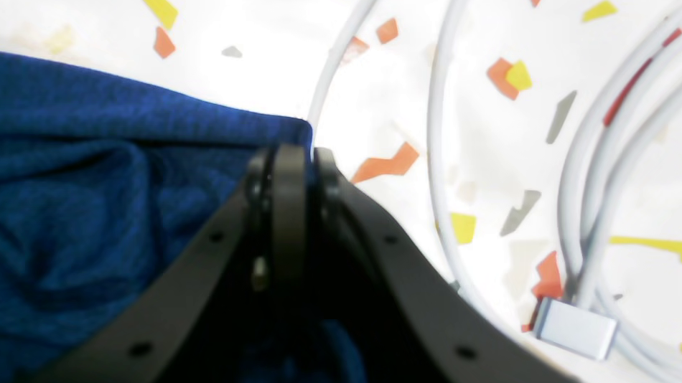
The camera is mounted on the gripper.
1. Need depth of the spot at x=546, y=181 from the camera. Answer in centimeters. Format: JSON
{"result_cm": 12}
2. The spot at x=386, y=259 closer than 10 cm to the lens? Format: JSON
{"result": true}
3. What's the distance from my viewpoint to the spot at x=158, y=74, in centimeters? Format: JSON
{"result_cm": 11}
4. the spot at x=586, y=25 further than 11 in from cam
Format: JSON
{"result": false}
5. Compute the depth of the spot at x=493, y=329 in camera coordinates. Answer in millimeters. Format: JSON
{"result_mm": 63}
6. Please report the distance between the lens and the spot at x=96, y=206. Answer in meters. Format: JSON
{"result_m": 0.10}
